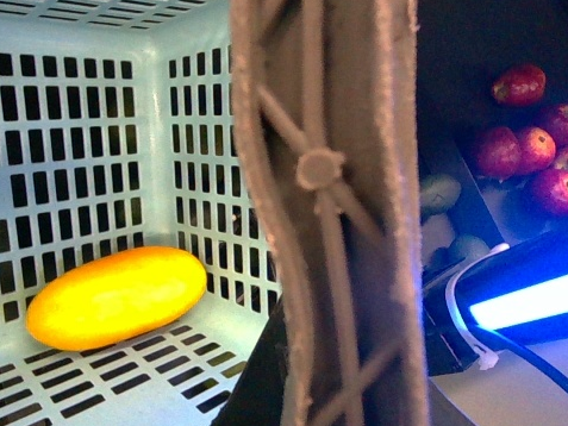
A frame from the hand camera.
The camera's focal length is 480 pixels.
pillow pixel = no pillow in view
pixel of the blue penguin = not in view
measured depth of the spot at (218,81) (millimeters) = 292
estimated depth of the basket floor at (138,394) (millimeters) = 270
